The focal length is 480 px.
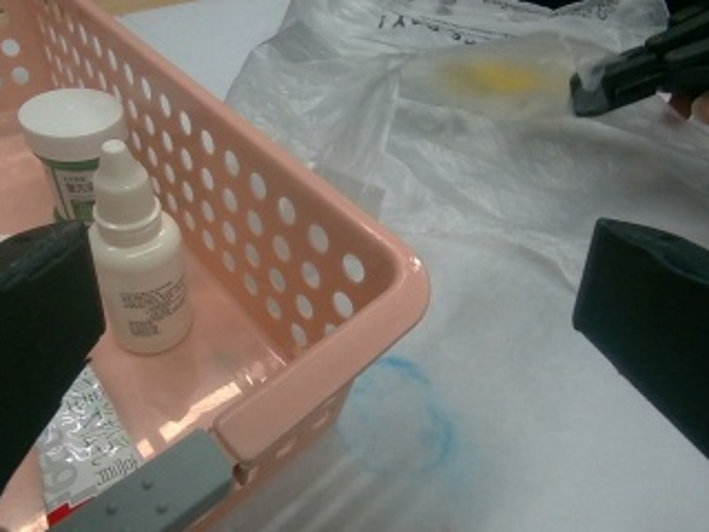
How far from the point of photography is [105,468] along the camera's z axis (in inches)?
5.44

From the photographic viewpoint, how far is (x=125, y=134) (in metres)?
0.196

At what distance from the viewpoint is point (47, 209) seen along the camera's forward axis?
22.1cm

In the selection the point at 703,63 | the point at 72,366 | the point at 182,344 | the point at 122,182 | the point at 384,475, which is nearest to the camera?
the point at 72,366

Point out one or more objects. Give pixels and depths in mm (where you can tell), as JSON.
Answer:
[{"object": "white-capped jar", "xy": [72, 138], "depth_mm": 177}, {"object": "blue ring", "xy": [399, 417]}, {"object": "small dropper bottle", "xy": [136, 260], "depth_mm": 145}]

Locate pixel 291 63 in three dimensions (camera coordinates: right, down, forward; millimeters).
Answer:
(-48, -153, 359)

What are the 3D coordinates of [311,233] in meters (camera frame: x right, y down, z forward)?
(-0.013, -0.010, 0.145)

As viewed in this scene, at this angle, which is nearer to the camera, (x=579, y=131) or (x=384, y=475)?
(x=384, y=475)

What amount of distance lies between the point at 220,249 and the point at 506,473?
0.136 metres

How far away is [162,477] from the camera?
7.6cm

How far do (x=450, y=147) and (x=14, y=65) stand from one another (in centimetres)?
26.2

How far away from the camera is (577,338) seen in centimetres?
22.5

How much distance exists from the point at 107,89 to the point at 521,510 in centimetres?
24.0

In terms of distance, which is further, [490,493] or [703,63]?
[703,63]

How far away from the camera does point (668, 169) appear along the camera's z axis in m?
0.341

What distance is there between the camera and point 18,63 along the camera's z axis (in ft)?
0.833

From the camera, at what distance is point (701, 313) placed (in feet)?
0.215

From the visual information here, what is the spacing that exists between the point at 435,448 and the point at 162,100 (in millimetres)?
166
